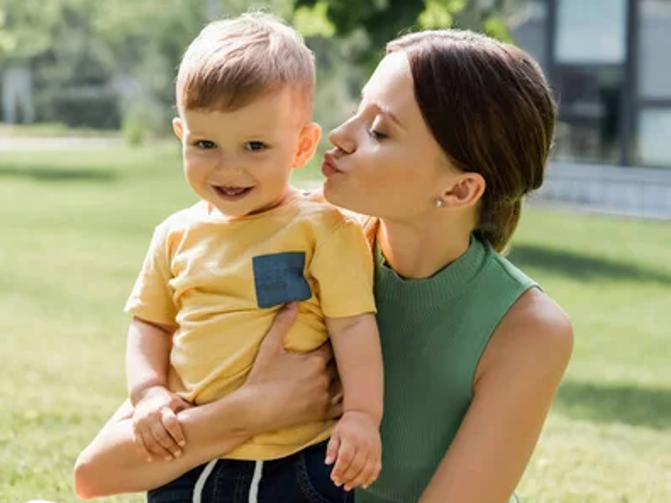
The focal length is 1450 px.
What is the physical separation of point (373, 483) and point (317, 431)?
19 cm

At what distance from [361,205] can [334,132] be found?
13cm

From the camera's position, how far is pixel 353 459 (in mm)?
2363

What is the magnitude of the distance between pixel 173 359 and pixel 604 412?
18.3ft

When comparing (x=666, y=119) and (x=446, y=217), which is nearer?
(x=446, y=217)

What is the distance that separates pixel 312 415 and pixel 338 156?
1.47ft

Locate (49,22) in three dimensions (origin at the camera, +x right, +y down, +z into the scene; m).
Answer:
(-9.73, -7.80, 49.22)

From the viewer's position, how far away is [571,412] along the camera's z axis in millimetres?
7759

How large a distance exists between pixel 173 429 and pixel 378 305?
0.44 metres

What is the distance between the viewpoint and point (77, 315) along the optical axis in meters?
10.5

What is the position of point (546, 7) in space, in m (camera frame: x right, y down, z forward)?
(3.14, -3.64, 21.50)

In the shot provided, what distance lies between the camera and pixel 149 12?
130ft

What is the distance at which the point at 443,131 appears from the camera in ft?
8.03

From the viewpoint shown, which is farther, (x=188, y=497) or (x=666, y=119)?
(x=666, y=119)

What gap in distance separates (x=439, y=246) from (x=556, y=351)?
0.29 m

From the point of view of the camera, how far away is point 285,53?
8.34 feet

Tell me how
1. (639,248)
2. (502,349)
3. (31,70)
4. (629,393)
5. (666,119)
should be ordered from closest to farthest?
1. (502,349)
2. (629,393)
3. (639,248)
4. (666,119)
5. (31,70)

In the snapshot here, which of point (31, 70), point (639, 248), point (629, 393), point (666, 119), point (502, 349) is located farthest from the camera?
point (31, 70)

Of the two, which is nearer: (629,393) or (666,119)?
(629,393)

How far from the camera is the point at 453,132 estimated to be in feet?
8.02

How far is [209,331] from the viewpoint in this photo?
8.30 ft

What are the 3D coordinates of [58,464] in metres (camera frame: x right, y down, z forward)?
(-0.99, 0.76, 5.19)

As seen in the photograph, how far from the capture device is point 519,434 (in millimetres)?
2406
